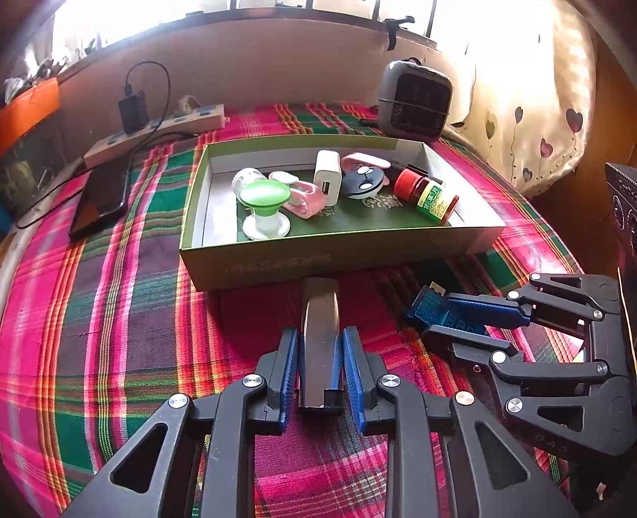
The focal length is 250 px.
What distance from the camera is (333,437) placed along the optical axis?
9.8cm

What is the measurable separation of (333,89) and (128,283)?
0.493 m

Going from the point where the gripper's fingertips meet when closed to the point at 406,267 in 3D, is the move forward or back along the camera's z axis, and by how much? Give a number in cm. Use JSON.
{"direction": "forward", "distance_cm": 3.6}

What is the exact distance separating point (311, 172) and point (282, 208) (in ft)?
0.220

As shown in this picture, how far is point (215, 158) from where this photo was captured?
0.203 meters

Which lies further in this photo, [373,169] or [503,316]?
[373,169]

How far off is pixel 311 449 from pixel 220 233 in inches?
5.78

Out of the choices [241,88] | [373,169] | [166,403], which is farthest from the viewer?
[241,88]

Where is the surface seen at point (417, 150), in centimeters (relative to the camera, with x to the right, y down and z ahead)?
(11.9, -14.4, 25.0)

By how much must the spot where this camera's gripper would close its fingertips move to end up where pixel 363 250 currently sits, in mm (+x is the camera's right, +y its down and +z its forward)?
(26, -47, 8)

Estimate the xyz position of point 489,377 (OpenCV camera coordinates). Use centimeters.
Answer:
(8.1, 5.0, 8.7)

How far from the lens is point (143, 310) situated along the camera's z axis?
0.125 m

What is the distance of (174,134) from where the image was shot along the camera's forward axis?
281 millimetres

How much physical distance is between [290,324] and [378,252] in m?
0.067

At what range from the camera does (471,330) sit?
0.129 meters

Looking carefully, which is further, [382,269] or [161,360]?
[382,269]

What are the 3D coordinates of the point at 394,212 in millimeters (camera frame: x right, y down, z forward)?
(66, -51, 203)

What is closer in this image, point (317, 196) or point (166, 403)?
point (166, 403)

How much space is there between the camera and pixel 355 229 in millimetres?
182

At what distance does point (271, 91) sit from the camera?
0.376m

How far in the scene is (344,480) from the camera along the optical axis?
0.084 metres

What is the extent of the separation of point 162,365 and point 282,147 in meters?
0.208

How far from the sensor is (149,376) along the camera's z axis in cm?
10.2

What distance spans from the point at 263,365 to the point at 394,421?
0.054 metres

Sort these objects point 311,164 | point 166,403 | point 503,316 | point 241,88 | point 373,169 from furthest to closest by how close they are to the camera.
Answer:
1. point 241,88
2. point 311,164
3. point 373,169
4. point 503,316
5. point 166,403

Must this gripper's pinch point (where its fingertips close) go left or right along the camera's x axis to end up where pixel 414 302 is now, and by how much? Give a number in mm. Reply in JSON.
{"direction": "right", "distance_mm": 56}

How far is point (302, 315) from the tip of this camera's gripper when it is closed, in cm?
1.4
